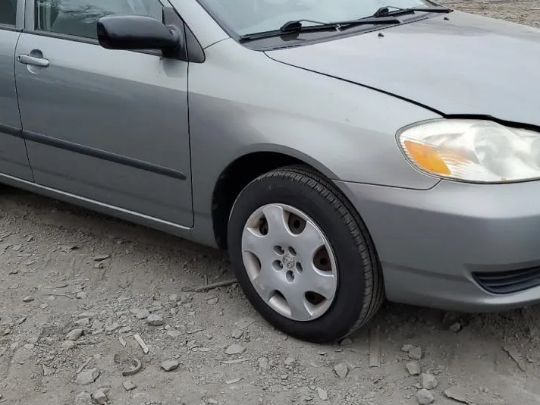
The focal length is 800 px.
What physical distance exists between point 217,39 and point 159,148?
512mm

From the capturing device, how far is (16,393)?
9.67 ft

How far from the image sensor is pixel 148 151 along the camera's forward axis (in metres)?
3.32

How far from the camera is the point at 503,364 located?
2896 millimetres

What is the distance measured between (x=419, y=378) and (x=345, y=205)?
675mm

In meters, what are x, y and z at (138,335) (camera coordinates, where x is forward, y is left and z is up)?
(3.25, 0.53, -0.53)

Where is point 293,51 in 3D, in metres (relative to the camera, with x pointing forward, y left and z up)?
(3.06, -0.09, 0.59)

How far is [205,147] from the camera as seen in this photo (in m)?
3.10

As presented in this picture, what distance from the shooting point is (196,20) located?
10.4 feet

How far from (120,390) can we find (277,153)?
102cm

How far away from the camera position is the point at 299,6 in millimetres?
3456

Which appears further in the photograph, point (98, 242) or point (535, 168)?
point (98, 242)

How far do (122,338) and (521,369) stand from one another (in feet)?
5.02

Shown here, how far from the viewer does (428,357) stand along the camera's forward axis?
9.74 ft

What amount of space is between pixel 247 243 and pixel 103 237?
1.33 meters

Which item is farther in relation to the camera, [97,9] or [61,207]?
[61,207]

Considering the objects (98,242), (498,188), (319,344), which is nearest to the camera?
(498,188)

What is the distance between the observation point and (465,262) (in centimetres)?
259

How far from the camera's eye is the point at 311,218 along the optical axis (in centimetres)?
283

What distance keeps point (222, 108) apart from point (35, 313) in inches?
49.7

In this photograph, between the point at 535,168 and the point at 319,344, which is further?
the point at 319,344

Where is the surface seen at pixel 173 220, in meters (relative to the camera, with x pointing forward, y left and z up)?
(3.40, 0.41, -0.07)

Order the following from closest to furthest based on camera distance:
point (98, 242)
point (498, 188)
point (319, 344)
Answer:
point (498, 188)
point (319, 344)
point (98, 242)
